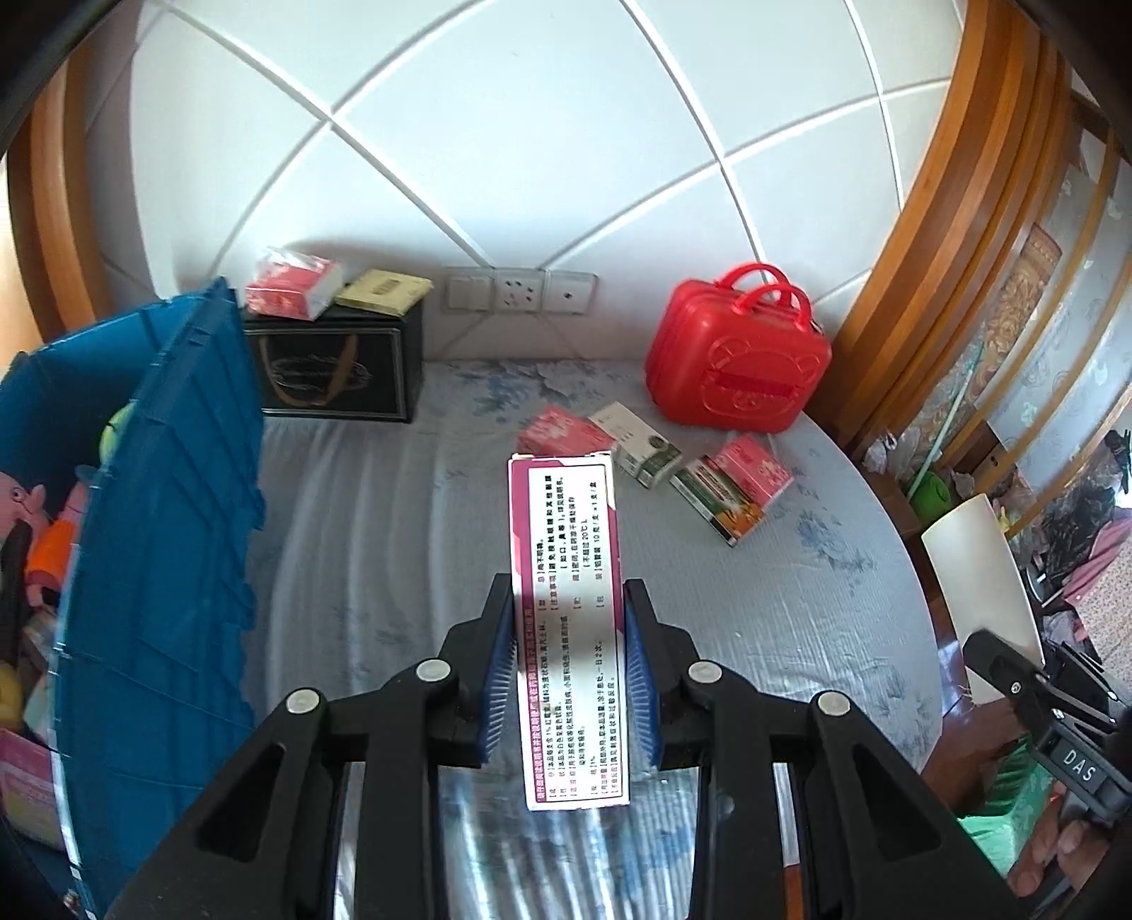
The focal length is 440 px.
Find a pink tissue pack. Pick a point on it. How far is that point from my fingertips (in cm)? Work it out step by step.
Where the fingertips would meet: pixel (563, 594), depth ≈ 13.1 cm
Pink tissue pack: pixel (562, 432), depth ≈ 58.5 cm
Ahead = object depth − fingertip depth = 58.5 − 13.1 = 45.4 cm
Right of the fingertips ≈ -0.1 cm
Down from the fingertips ≈ -9.9 cm
Distance = √(ahead² + right² + down²) = √(45.4² + (-0.1)² + (-9.9)²) = 46.5 cm
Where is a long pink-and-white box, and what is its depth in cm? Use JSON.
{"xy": [566, 609], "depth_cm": 10.7}
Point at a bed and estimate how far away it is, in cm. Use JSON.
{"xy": [396, 538], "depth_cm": 49.7}
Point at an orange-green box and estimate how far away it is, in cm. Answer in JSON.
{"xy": [718, 499], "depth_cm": 61.7}
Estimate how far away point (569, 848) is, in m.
0.32
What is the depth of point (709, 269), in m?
0.69
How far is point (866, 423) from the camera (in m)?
0.97
